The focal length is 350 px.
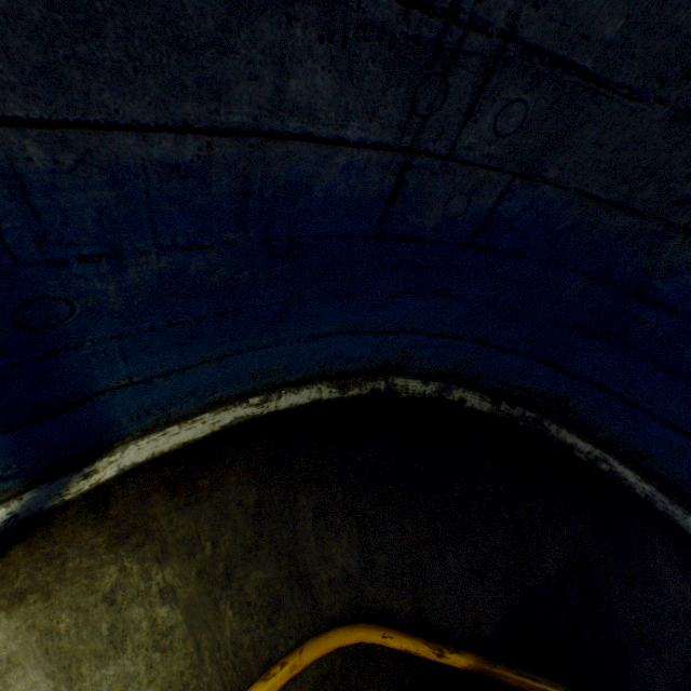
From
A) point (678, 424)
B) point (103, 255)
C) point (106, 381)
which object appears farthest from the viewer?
point (678, 424)

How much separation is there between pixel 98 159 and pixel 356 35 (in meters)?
0.66

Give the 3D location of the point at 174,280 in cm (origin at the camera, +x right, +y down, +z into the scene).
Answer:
(-55, -21, 111)

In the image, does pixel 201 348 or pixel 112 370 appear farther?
pixel 201 348

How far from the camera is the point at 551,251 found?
1.66 meters

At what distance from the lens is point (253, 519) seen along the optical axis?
5.84ft

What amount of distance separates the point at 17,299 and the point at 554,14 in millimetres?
1608

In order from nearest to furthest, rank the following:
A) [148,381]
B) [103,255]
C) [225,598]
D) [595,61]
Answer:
[103,255], [595,61], [148,381], [225,598]

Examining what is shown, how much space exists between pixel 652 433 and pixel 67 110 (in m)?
3.30

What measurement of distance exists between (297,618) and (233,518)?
537mm

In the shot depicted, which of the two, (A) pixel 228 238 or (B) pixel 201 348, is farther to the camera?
(B) pixel 201 348

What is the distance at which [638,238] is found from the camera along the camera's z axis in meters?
1.58

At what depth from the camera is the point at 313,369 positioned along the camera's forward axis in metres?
2.11

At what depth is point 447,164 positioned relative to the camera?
4.01 feet

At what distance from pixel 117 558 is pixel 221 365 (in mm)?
957

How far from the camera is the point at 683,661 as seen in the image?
199 centimetres

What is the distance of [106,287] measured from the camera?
1.00m

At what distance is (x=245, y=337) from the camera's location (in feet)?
5.17

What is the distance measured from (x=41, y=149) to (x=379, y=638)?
210cm

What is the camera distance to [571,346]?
215 centimetres

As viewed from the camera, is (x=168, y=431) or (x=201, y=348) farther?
(x=168, y=431)

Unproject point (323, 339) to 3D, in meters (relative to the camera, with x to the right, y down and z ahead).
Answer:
(-0.12, -0.03, 1.87)

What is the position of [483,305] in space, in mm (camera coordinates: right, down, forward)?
(771, -227, 1935)
